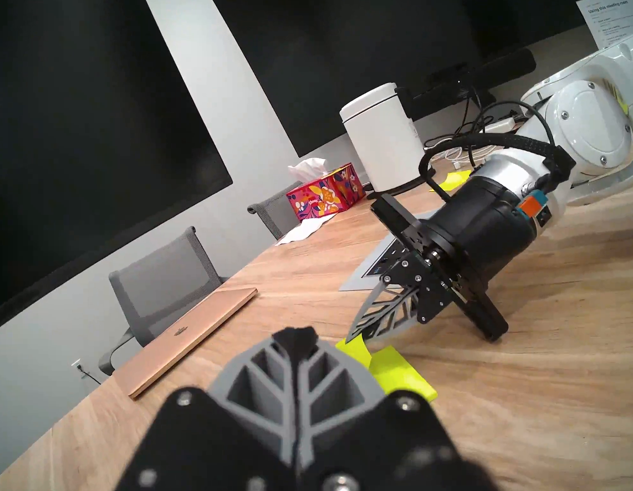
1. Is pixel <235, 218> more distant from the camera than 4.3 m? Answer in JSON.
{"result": false}
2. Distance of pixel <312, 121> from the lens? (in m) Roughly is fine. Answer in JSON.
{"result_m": 1.35}
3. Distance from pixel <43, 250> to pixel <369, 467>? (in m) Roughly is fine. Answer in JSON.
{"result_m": 0.32}
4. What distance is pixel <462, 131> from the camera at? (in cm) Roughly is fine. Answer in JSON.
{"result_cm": 107}
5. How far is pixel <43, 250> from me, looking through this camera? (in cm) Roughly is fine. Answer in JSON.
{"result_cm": 24}
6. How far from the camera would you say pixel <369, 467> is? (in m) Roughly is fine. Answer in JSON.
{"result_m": 0.05}
